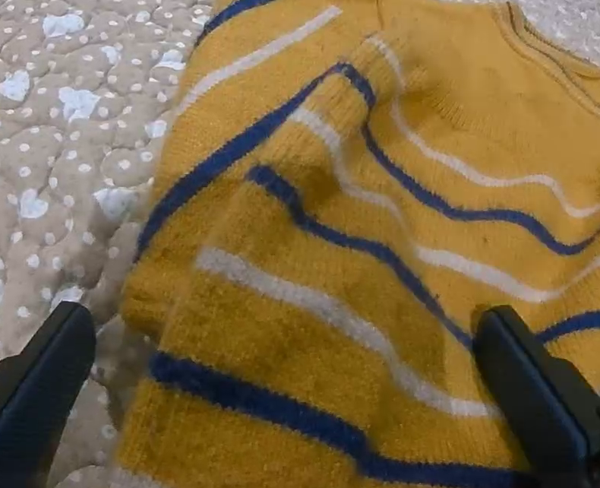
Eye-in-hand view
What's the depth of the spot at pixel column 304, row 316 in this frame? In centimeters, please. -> 8.9 cm
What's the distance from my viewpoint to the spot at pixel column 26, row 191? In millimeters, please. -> 120 mm
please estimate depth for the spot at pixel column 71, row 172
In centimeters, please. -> 12.7 cm
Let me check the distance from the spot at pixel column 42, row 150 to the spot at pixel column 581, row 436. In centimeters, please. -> 15.7 cm
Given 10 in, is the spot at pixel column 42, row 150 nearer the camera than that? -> yep
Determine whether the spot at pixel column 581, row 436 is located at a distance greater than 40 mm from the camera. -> yep
